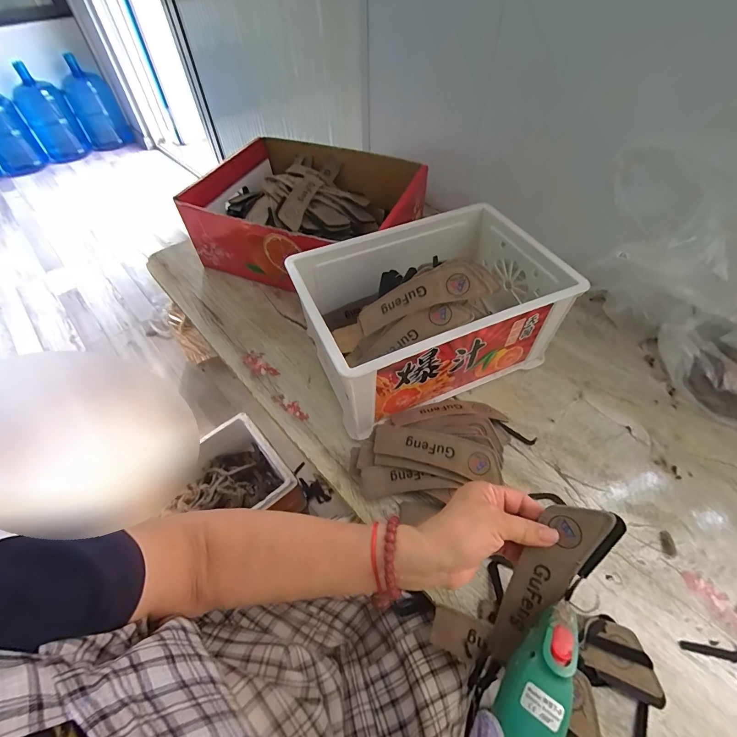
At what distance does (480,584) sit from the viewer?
39.1cm

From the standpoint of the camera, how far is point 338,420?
517mm

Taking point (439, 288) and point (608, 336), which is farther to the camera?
point (608, 336)

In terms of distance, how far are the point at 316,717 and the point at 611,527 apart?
0.957 ft

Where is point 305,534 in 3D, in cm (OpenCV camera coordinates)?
(-5.4, 14.2, 30.9)

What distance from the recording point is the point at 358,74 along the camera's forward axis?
2.834ft

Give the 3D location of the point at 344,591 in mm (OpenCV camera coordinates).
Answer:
(-20, 189, 306)

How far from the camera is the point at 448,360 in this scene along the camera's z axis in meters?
0.463

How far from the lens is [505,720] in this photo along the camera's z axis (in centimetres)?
24.7

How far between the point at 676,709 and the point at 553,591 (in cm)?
18.3

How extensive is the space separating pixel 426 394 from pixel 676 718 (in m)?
0.388

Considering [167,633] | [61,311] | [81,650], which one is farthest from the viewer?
[61,311]

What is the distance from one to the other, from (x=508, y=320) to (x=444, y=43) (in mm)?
871

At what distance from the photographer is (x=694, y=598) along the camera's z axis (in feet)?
1.253

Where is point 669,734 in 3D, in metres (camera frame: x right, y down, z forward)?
(0.266, 0.324, 0.320)

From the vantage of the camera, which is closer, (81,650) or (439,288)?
(81,650)

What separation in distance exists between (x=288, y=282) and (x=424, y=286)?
0.361m

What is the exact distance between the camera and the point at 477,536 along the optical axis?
28.4cm

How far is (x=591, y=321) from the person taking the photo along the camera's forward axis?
0.643 metres

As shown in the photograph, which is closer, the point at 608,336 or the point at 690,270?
the point at 690,270

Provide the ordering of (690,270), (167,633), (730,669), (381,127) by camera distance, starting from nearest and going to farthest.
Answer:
(167,633), (730,669), (690,270), (381,127)

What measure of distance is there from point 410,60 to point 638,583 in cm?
111.9

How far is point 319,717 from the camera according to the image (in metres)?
0.307
